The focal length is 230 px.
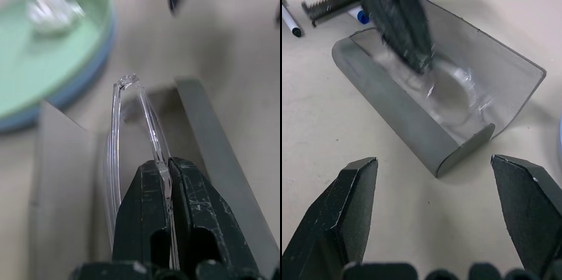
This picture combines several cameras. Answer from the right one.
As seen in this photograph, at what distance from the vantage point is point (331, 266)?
0.170ft

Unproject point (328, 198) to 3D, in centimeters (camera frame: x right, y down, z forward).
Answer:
(-2.4, 1.5, 5.8)

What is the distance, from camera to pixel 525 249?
68 millimetres

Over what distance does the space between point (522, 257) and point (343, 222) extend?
0.175 ft

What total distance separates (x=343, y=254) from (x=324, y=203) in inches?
0.51

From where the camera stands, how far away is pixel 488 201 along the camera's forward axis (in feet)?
0.33

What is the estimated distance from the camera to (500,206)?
0.321 feet

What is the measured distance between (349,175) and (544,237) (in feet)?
0.18

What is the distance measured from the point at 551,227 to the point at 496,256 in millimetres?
33

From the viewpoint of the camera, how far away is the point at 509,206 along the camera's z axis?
3.06 inches

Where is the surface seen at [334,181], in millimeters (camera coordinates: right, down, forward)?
(-25, 12, 64)

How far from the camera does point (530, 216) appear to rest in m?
0.07

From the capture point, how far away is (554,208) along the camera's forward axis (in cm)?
5.6

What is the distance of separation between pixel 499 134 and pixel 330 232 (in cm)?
10.6

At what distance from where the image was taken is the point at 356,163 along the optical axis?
78 millimetres

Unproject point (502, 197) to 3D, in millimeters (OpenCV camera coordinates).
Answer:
(28, 20, 82)

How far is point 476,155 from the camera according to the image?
4.82 inches
